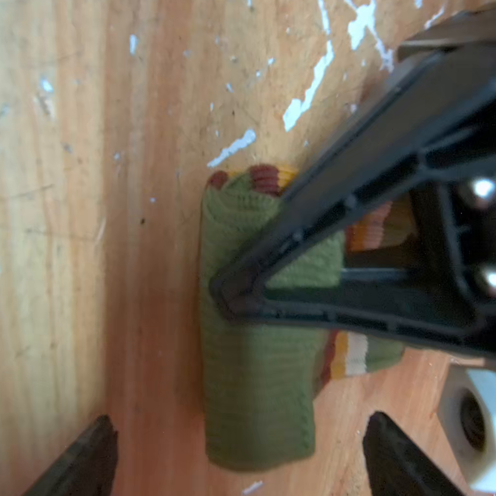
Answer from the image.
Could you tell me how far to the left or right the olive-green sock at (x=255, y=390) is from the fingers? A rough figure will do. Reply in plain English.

5 millimetres to the right to line up with the olive-green sock at (x=255, y=390).

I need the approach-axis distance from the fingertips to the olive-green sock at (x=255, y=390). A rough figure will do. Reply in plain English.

It's 8 millimetres.

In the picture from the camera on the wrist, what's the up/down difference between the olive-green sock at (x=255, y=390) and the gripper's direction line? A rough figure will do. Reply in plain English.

6 millimetres up in the wrist view.

